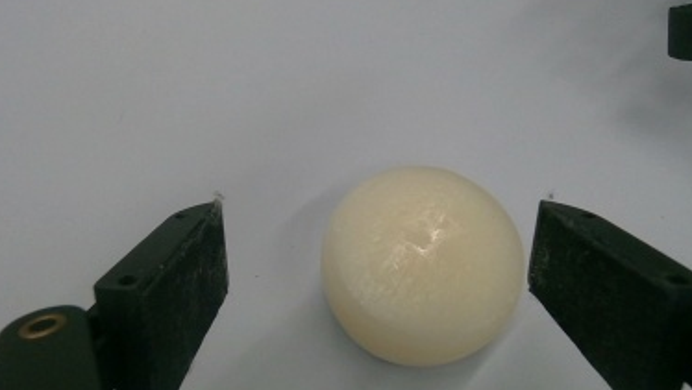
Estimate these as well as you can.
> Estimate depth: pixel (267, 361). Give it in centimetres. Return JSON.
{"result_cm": 13.8}
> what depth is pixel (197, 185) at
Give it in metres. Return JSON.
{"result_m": 0.175}
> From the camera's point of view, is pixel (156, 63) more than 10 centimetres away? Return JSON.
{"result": true}
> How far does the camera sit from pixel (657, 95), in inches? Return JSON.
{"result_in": 8.3}
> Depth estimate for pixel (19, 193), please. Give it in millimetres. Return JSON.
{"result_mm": 172}
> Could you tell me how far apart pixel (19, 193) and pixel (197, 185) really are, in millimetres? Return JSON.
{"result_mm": 79}
